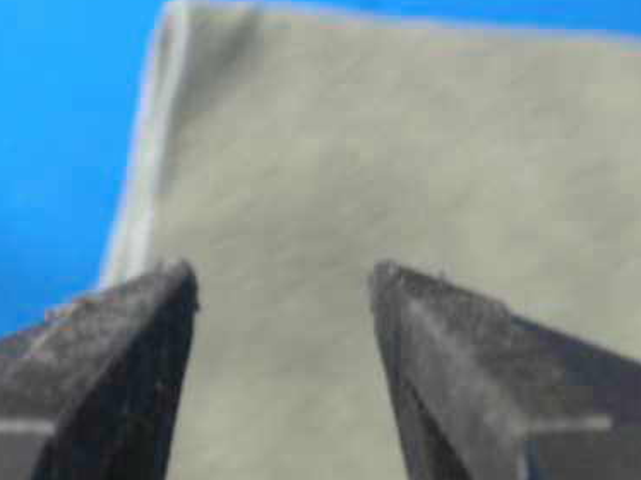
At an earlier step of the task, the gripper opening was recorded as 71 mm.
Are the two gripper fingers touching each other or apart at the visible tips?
Apart
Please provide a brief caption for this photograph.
Gripper above a greyish cloth-like item
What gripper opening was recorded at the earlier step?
The recorded gripper opening was 71 mm.
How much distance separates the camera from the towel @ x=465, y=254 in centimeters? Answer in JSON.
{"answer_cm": 43.1}
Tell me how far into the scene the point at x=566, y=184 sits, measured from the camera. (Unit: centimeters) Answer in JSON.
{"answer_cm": 44.4}
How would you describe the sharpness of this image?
Blurry, with little fine detail
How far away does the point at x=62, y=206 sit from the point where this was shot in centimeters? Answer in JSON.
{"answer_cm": 43.8}
